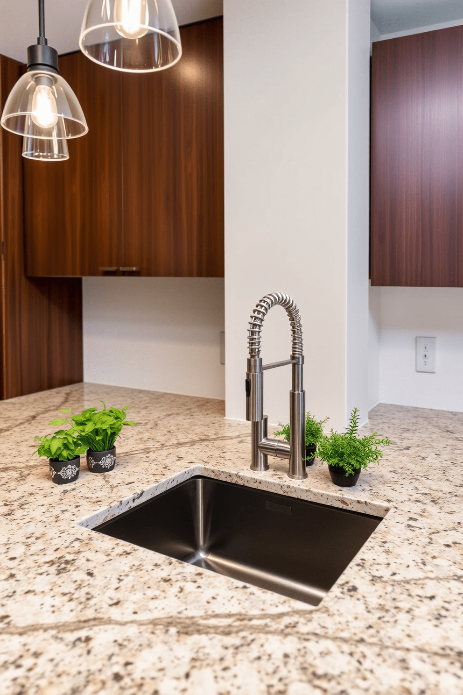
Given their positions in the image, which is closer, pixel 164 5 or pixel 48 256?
pixel 164 5

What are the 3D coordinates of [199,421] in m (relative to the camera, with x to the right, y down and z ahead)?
(-0.10, 0.24, 1.78)

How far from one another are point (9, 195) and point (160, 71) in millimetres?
793

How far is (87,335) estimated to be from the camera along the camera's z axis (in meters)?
2.57

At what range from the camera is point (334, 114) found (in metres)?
1.48

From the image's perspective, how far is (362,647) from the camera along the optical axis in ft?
2.24

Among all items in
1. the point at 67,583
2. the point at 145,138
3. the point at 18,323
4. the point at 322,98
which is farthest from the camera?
the point at 18,323

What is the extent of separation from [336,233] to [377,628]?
1045 millimetres

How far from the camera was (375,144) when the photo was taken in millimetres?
1649

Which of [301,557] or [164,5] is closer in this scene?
[164,5]

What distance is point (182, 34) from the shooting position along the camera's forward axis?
184 cm

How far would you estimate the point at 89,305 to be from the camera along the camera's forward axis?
2537 mm

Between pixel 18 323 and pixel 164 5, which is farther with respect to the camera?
pixel 18 323

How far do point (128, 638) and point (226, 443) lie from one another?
836 mm

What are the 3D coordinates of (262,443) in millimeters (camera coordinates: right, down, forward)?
(73, 226, 1296)

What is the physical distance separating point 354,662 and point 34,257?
2.00 m

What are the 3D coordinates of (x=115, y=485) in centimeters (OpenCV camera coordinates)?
(-25, 30, 121)

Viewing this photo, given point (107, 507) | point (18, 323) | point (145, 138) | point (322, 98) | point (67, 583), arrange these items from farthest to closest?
point (18, 323), point (145, 138), point (322, 98), point (107, 507), point (67, 583)

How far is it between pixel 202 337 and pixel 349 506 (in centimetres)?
121

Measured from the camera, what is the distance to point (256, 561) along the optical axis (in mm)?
1266

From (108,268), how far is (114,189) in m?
0.29

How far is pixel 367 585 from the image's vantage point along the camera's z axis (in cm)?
82

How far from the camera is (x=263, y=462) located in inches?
51.5
